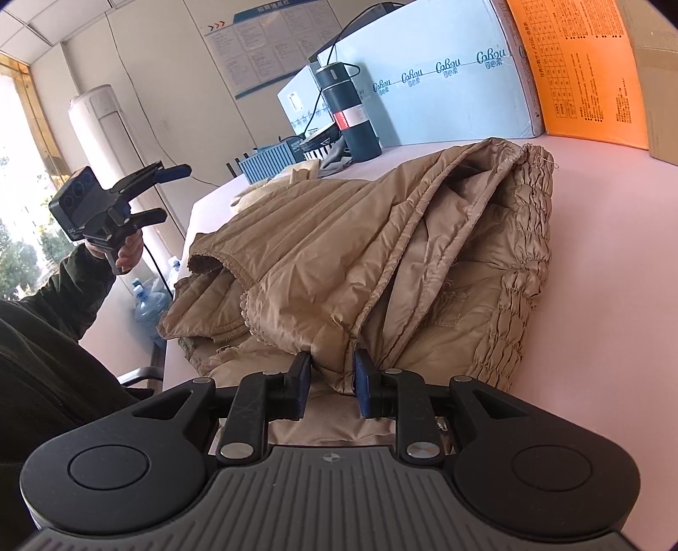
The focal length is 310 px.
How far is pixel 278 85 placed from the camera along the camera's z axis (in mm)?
2317

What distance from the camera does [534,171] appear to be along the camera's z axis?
15.3cm

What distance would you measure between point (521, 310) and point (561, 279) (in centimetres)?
7.6

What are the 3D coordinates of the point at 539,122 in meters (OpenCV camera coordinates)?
(0.342, -0.261, 0.381)

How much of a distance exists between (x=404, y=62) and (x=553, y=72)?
286 mm

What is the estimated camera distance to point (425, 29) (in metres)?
0.396

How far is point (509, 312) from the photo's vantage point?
132 millimetres

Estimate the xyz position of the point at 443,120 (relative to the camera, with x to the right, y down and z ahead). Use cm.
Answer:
(21.7, -30.8, 51.7)

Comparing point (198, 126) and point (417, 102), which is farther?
point (198, 126)

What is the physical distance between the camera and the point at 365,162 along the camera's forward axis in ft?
2.076

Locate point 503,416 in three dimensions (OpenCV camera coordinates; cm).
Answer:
(4.6, 3.5, 6.9)

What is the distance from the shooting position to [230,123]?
2.284 m

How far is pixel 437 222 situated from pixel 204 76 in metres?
2.751

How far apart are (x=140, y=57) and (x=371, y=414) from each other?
2971 mm

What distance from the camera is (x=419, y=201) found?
15.4 centimetres

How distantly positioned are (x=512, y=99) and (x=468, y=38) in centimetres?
12.1

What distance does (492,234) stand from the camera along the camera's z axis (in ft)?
0.536

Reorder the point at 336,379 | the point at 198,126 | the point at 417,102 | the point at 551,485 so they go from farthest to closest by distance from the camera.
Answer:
the point at 198,126, the point at 417,102, the point at 336,379, the point at 551,485

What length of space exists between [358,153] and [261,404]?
2.164 ft

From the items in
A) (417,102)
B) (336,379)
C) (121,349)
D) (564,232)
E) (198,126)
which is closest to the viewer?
(336,379)

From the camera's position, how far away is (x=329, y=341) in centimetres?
12.8

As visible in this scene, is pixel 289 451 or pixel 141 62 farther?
pixel 141 62

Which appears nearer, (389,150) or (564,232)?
(564,232)
